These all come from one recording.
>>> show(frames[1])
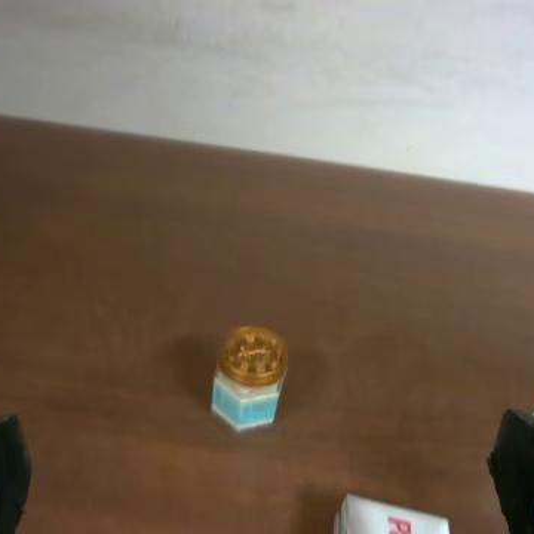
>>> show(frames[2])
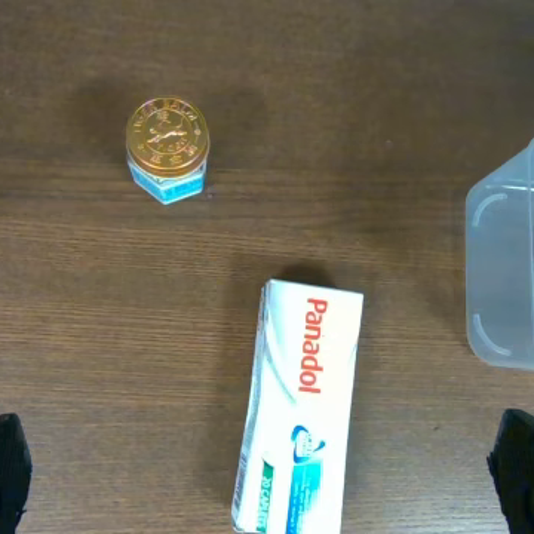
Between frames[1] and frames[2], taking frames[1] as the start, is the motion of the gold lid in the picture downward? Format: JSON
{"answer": "no"}

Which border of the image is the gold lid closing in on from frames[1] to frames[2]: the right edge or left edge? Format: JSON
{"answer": "left edge"}

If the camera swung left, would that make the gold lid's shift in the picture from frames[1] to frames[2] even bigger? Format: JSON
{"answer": "no"}

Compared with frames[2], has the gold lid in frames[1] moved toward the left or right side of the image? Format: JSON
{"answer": "right"}

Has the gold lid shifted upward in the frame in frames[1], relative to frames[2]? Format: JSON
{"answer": "no"}

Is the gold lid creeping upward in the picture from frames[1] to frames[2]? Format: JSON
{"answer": "yes"}

